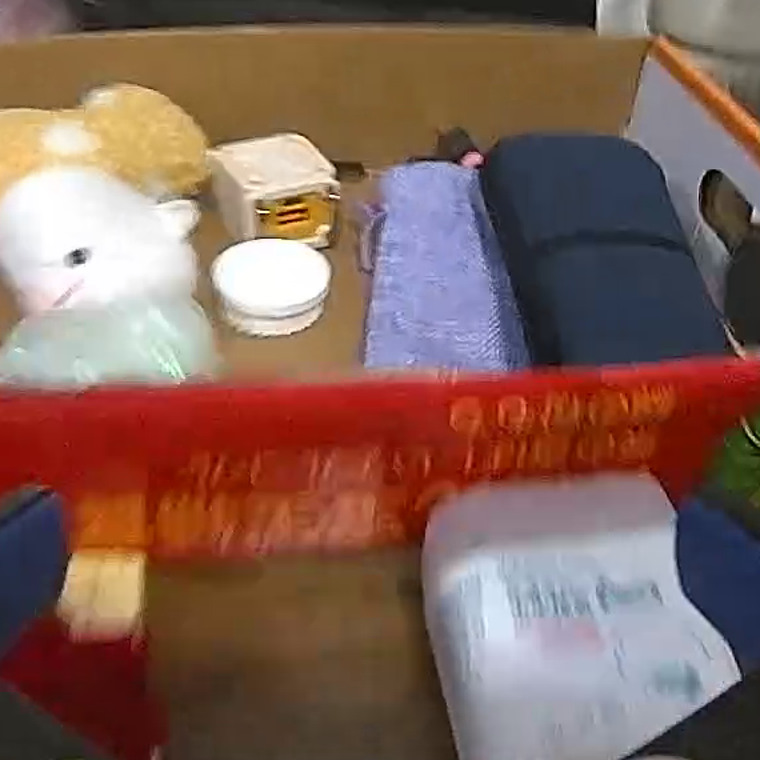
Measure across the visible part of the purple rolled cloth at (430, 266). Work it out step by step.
Physical size ≈ 5.1 cm
Endpoints: (367, 266), (503, 266)
Size in the image = 503 - 367 = 136 px
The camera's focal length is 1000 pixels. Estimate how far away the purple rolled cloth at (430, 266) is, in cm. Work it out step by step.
Distance = focal length × physical size / size in the image = 1000 × 5.1 / 136 = 37.5 cm
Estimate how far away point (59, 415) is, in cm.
22.8
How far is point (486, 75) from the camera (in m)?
0.44
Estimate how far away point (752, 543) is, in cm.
11.4
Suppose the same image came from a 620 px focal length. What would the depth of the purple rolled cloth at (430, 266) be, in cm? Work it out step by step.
Distance = focal length × physical size / size in the image = 620 × 5.1 / 136 = 23.2 cm
